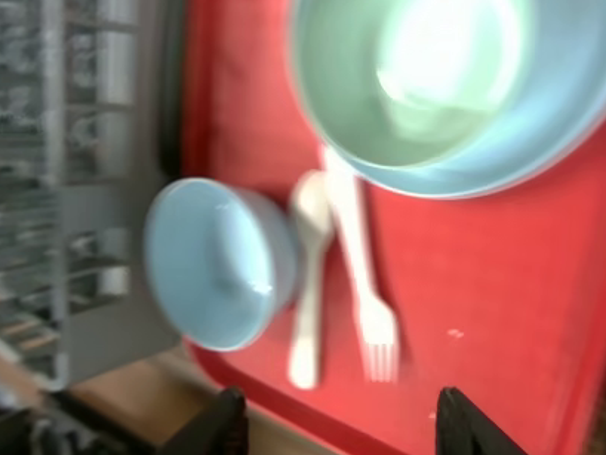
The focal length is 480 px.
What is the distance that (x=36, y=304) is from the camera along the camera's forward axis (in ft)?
1.591

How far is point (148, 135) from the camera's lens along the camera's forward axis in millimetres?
361

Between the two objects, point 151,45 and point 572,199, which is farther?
point 151,45

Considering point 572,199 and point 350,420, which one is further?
point 350,420

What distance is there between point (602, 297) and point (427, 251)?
3.73 inches

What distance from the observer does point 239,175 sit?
360mm

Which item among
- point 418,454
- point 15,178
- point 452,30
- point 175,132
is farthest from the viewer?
point 15,178

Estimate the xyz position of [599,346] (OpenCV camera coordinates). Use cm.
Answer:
(14.6, 5.8, 22.4)

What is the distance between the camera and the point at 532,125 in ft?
0.758

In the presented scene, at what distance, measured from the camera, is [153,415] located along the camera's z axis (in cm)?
48.3

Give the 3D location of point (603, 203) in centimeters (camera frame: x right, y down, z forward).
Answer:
(14.7, -1.2, 22.3)

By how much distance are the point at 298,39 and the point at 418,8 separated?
6.9 cm

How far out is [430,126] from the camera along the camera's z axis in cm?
26.5

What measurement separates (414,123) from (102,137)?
21.0 centimetres

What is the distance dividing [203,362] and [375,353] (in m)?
0.163

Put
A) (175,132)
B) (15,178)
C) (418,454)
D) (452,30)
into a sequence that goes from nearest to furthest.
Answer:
1. (452,30)
2. (418,454)
3. (175,132)
4. (15,178)

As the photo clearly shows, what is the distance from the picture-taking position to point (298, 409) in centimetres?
36.1

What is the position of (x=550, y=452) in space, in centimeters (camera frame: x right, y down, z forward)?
(13.9, 12.6, 25.6)

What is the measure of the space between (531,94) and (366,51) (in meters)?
0.095

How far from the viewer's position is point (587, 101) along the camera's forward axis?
0.681ft

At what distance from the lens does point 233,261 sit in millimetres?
380

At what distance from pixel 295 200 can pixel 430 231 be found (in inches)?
3.83

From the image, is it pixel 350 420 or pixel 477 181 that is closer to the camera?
pixel 477 181
